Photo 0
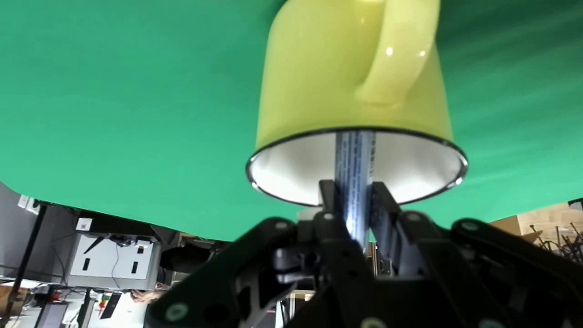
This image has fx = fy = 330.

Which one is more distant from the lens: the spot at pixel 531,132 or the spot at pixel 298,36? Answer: the spot at pixel 531,132
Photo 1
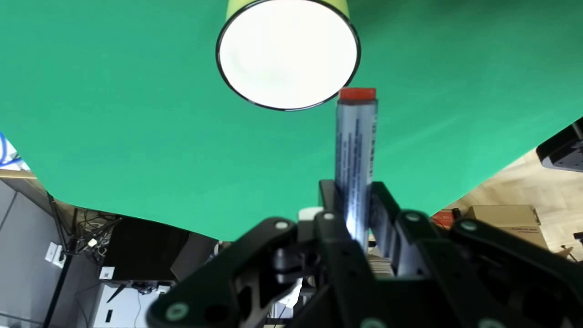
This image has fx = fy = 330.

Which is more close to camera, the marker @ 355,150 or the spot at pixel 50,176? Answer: the marker @ 355,150
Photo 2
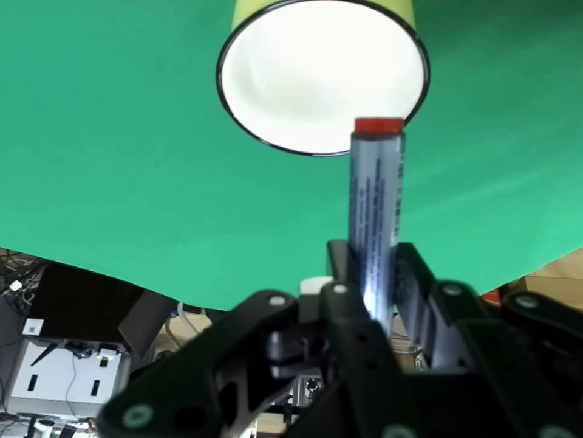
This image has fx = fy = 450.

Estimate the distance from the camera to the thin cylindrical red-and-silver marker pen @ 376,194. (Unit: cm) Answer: 14.6 cm
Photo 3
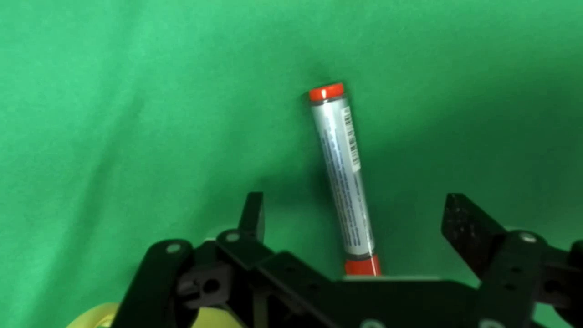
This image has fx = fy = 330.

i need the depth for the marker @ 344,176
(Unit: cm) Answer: 16.5 cm
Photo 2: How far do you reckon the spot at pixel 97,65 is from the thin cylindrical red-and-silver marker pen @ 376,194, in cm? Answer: 24.7 cm
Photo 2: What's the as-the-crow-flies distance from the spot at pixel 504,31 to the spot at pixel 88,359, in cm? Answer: 255.9 cm
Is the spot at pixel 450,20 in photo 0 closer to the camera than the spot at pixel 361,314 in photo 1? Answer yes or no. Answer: no
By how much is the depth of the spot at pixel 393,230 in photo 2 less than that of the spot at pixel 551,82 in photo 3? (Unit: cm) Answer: 2.9 cm
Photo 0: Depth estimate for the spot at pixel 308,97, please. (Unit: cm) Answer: 11.9 cm
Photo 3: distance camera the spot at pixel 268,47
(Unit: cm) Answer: 16.2 cm
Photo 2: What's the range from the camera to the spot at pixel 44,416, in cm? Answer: 239.5 cm
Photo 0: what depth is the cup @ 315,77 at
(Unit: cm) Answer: 12.2 cm
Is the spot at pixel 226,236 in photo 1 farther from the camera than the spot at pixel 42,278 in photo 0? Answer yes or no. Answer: no
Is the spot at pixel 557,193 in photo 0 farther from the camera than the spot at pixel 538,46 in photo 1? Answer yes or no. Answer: yes
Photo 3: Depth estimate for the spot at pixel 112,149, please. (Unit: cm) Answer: 16.6 cm
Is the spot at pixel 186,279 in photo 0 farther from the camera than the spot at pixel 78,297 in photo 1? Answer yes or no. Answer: no
